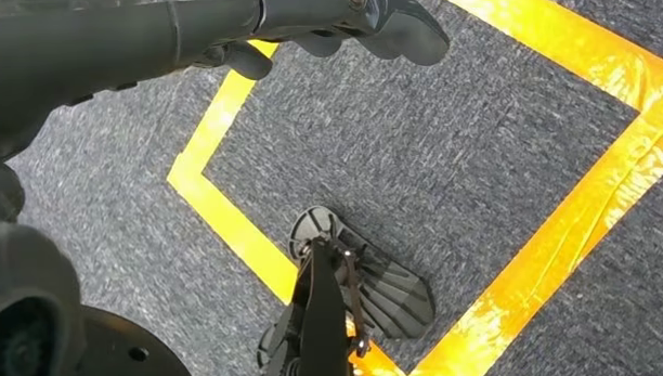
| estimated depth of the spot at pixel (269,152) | 40in |
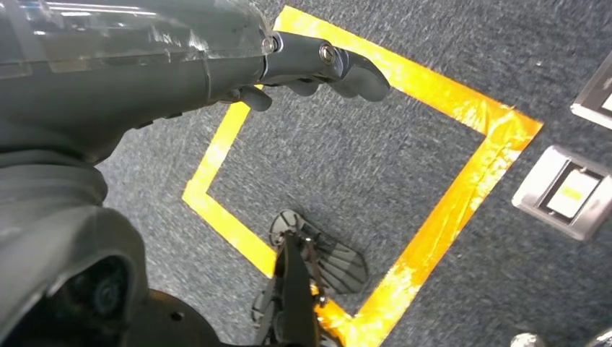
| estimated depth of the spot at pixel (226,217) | 42in |
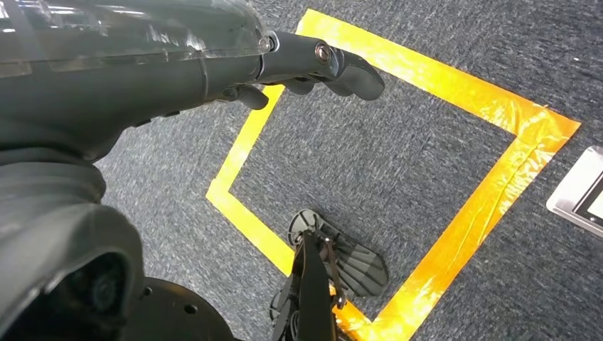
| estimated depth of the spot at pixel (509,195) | 27in |
